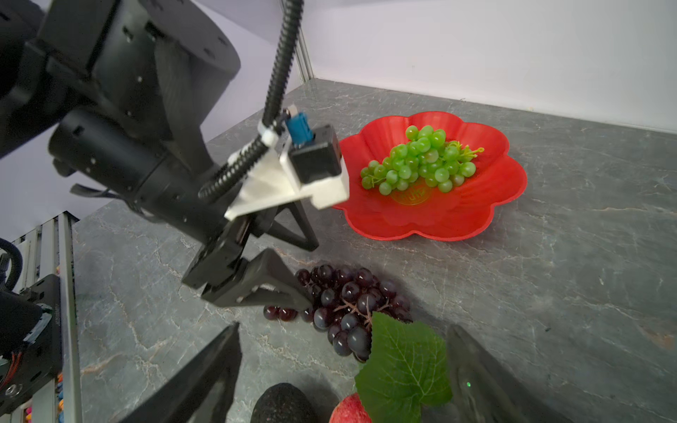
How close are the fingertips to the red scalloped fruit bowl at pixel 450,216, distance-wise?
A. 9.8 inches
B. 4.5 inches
A
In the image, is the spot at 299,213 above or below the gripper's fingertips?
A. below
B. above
B
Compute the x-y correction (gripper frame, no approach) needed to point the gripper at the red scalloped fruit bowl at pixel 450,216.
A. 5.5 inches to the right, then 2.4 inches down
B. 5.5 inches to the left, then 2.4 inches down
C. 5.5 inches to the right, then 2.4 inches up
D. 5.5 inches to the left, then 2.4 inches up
A
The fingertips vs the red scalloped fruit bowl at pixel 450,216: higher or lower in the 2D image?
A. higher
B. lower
B
